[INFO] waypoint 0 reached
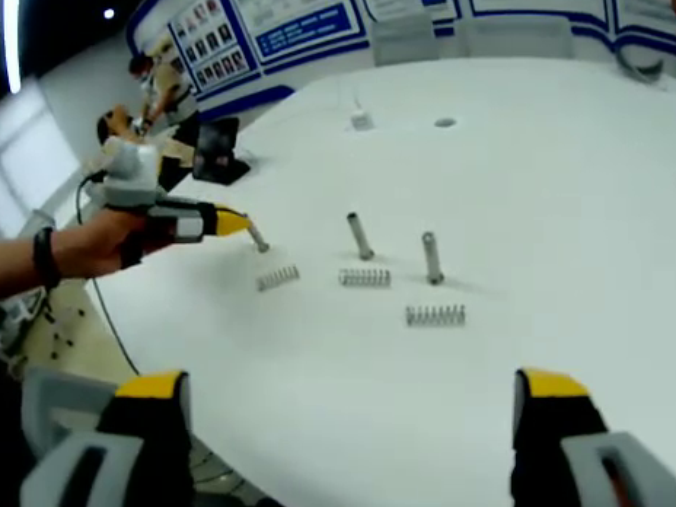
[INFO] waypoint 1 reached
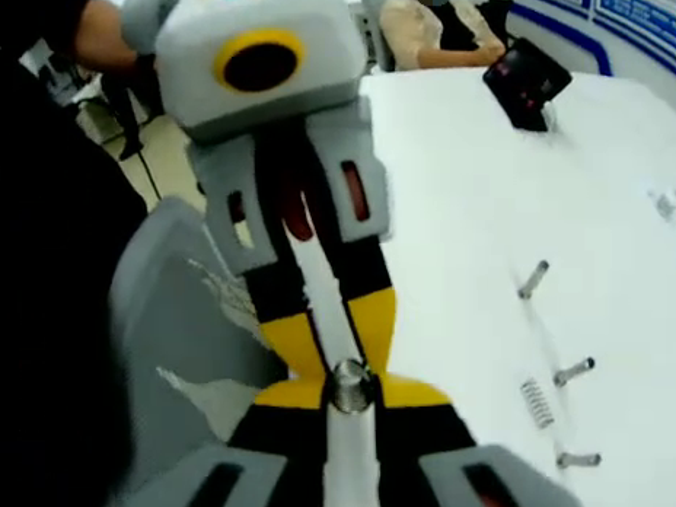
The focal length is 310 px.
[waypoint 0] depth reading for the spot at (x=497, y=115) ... 469 mm.
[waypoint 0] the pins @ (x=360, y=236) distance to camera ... 313 mm.
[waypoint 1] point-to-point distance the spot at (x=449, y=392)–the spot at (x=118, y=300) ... 287 mm.
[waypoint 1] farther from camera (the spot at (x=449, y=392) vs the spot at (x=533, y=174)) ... The spot at (x=533, y=174).
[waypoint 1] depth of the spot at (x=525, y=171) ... 377 mm.
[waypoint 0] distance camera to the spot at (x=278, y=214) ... 460 mm.
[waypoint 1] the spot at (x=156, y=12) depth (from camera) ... 62 mm.
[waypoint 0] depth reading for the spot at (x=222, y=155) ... 619 mm.
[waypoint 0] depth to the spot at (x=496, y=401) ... 185 mm.
